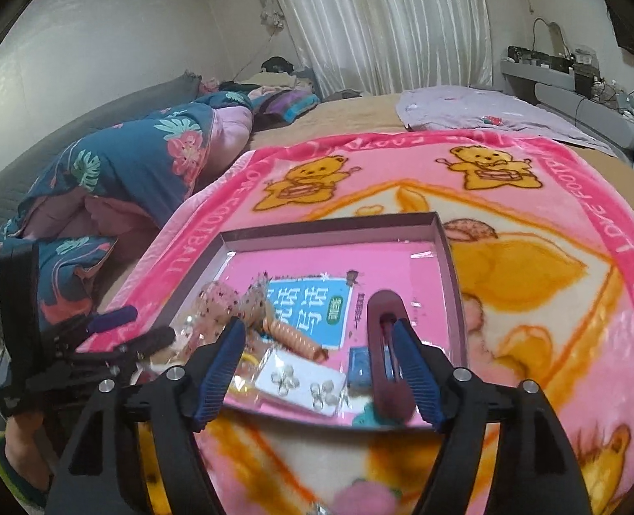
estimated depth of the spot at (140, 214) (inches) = 20
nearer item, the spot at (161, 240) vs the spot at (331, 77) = spot at (161, 240)
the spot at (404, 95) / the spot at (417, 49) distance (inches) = 53
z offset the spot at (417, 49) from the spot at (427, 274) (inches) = 58
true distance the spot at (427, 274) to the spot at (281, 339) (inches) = 6
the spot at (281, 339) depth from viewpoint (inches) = 9
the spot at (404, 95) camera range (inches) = 46
